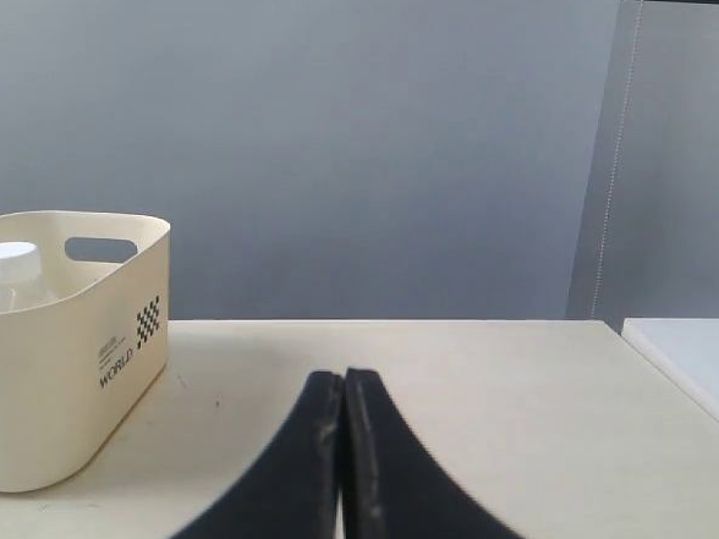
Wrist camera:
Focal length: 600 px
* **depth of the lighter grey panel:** 96.3 cm.
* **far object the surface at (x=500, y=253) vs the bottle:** The surface at (x=500, y=253).
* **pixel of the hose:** Not in this picture.
